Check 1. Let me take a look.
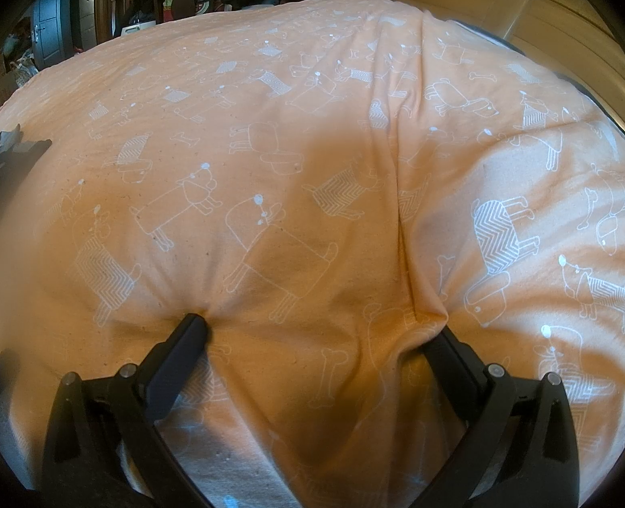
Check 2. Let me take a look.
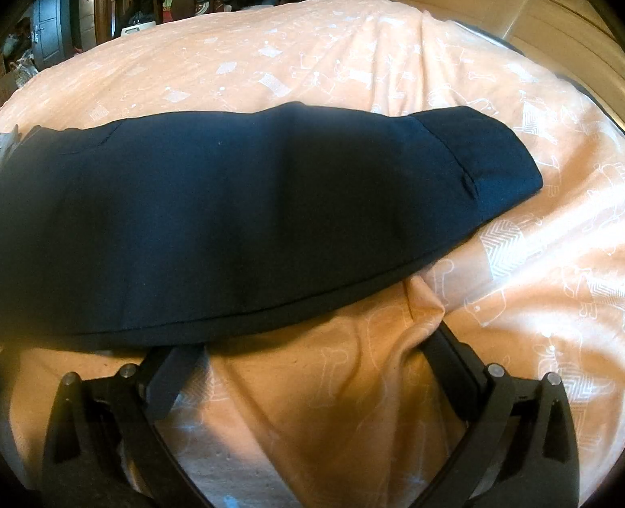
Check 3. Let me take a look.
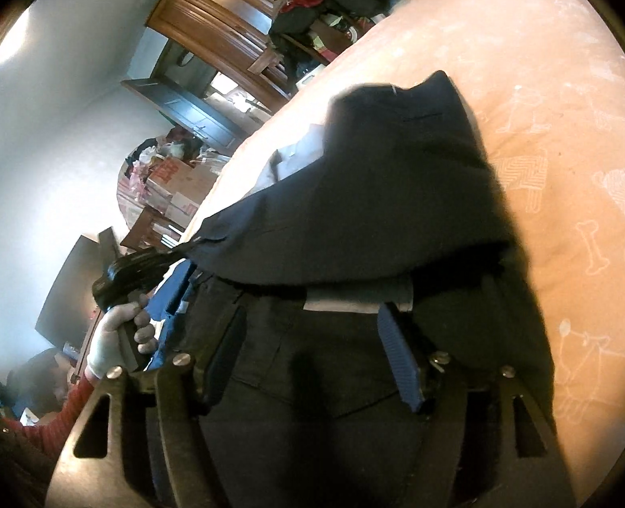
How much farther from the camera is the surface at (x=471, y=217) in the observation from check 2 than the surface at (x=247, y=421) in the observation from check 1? 35 millimeters
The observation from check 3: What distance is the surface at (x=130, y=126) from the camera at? 1802 millimeters
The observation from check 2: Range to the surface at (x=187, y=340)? 85 millimeters
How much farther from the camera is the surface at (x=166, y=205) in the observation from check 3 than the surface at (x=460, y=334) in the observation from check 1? 1624 millimeters
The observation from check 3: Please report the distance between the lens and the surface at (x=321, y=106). 483 millimeters
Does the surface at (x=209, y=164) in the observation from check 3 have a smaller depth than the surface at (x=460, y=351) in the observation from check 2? no
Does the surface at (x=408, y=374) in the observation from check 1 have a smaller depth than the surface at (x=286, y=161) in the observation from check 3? yes
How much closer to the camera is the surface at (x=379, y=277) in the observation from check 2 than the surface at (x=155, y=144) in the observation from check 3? 1665 millimeters
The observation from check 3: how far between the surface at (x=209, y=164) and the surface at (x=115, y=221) 1015 millimeters
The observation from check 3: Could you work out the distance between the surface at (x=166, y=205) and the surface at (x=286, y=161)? 1749 millimeters
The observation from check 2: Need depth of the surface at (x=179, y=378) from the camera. 82 millimeters
